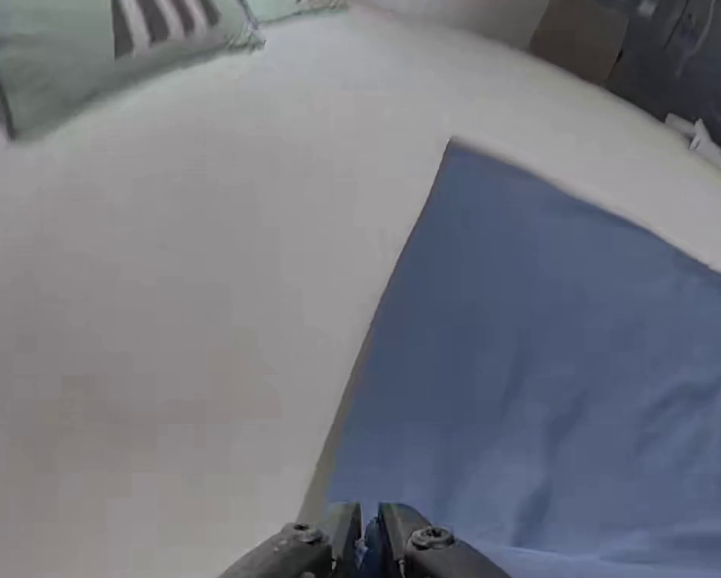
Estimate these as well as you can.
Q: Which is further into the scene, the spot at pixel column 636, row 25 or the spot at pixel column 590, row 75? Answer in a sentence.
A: I'd go with the spot at pixel column 636, row 25.
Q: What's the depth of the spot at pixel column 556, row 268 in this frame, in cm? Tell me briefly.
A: About 34.1 centimeters from the camera.
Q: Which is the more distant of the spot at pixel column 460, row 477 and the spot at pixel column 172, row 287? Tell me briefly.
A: The spot at pixel column 172, row 287.
